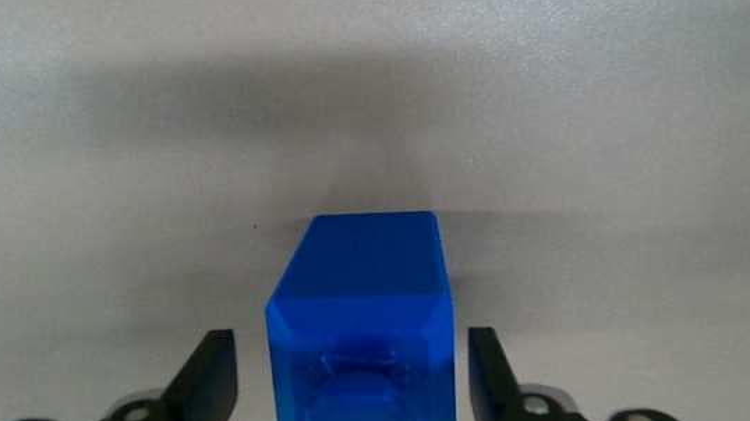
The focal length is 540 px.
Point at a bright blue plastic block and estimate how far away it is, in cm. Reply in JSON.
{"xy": [360, 314], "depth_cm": 13.0}
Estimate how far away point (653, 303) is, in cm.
19.6
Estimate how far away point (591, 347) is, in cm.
20.0
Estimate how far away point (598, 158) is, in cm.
18.8
